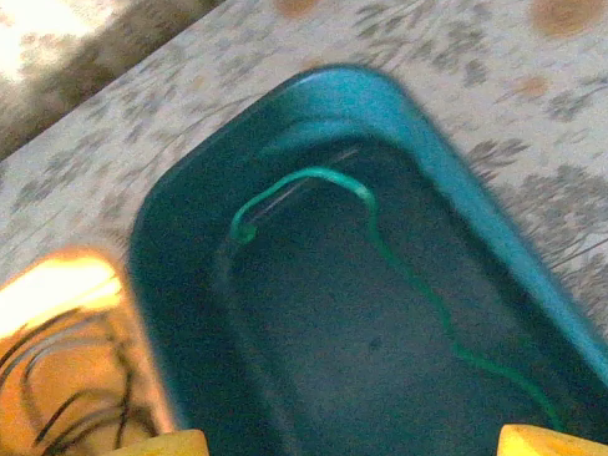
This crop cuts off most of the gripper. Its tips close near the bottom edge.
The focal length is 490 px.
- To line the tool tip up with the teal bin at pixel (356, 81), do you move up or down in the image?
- Up
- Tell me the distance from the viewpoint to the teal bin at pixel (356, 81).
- 23.0 centimetres
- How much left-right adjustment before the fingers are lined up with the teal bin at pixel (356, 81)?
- 0.5 centimetres to the right
